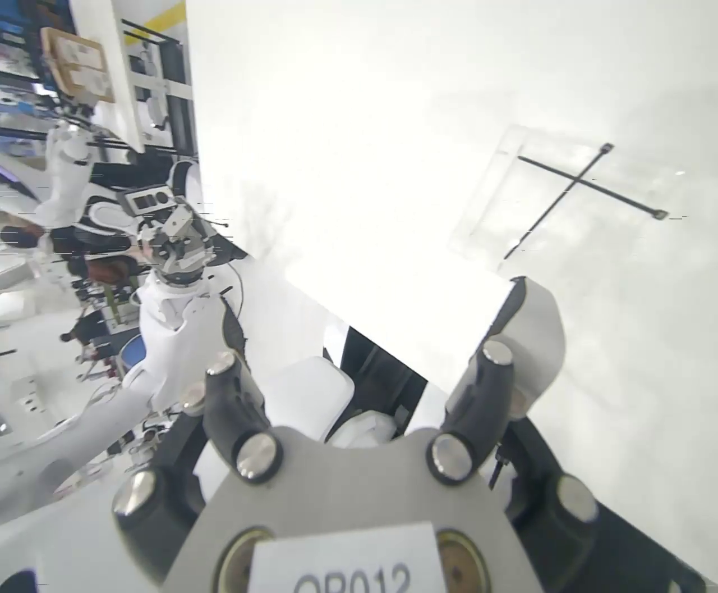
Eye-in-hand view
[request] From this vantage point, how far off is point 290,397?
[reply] 0.484m.
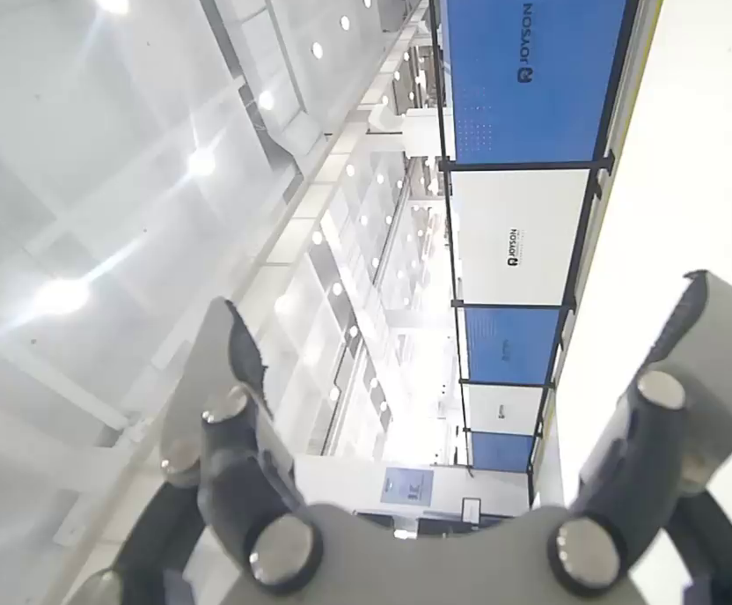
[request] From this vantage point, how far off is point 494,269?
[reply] 2.990m.
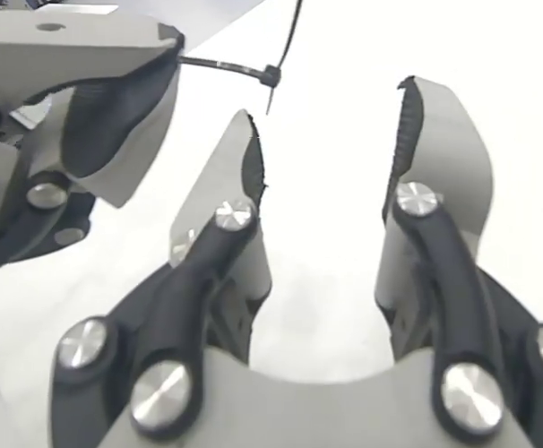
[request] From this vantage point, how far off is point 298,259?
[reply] 0.268m.
